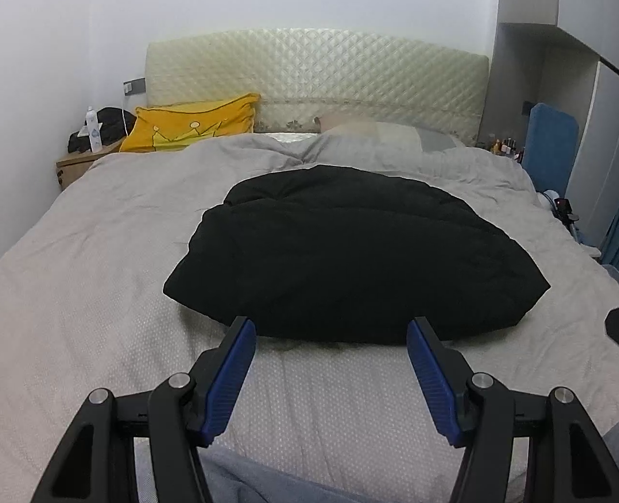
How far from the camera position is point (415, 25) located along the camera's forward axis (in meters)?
1.112

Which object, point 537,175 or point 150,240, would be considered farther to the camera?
point 537,175

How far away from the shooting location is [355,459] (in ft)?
0.882

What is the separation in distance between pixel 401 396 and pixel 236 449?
0.683 feet

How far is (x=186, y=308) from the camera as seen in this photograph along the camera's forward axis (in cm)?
41.1

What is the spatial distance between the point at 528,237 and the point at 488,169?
425 mm

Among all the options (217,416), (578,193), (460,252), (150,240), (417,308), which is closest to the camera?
(217,416)

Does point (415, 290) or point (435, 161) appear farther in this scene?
point (435, 161)

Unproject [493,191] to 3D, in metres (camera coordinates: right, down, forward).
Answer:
(0.606, -0.198, 0.846)

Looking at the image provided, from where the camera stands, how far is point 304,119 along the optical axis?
1306 mm

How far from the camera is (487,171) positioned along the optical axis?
926 mm

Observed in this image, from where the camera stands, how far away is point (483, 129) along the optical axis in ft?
4.481

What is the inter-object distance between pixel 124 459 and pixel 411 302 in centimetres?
36.6

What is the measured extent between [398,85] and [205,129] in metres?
0.901

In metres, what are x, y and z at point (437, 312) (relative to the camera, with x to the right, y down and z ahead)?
(0.163, 0.080, 0.355)

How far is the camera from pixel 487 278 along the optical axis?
42.3 centimetres

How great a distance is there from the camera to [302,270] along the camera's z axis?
0.417 meters
